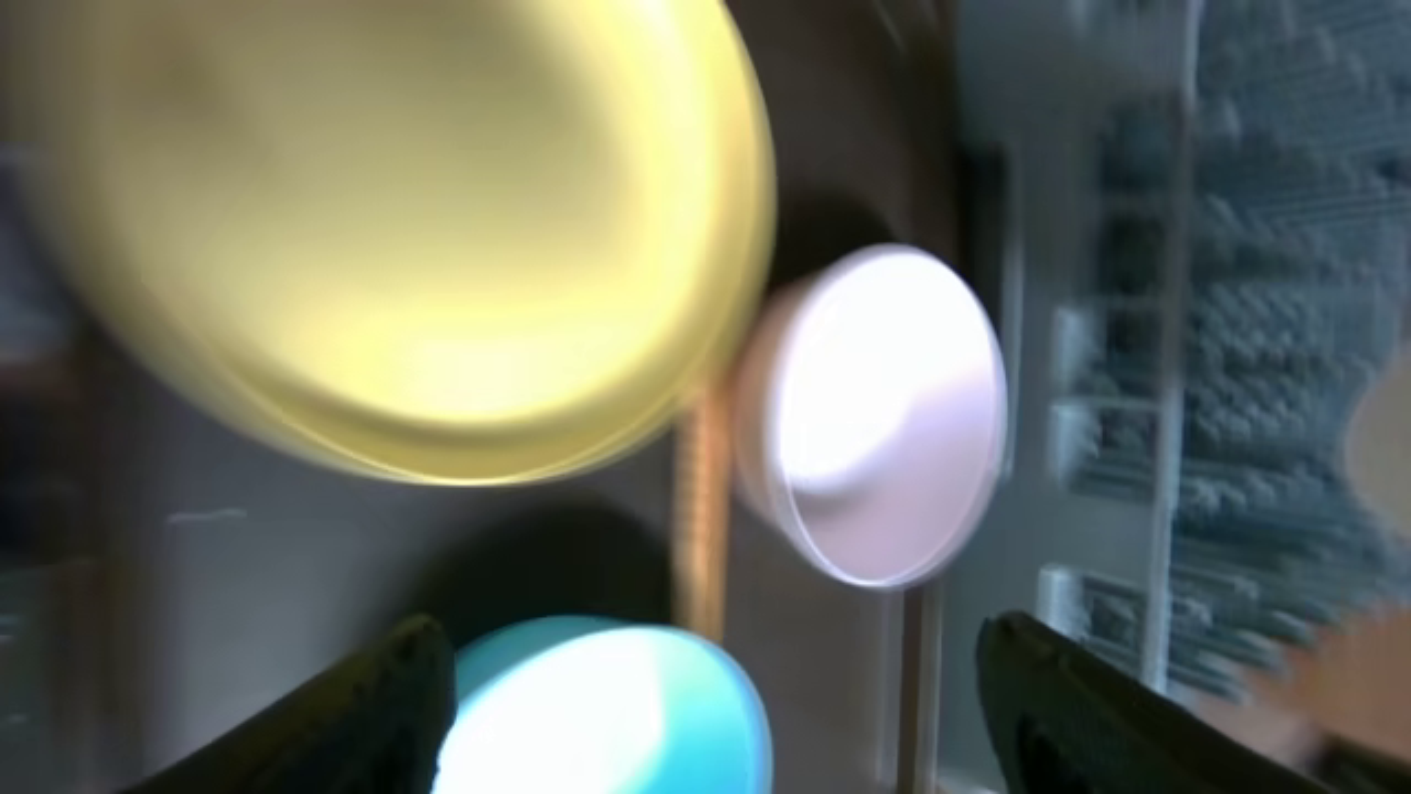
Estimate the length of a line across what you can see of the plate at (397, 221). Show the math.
Real size ≈ 19.4 cm
Edge pixels: (56, 242), (770, 242)
Size in pixels = 770 − 56 = 714 px
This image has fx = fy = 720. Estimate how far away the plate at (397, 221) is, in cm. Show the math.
Distance = focal length × real size / size in pixels = 720 × 19.4 / 714 = 19.6 cm
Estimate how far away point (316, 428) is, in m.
0.180
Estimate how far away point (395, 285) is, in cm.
20.2
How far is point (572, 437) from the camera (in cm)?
22.3
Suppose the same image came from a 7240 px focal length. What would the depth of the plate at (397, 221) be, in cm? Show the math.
Distance = focal length × real size / size in pixels = 7240 × 19.4 / 714 = 196.7 cm
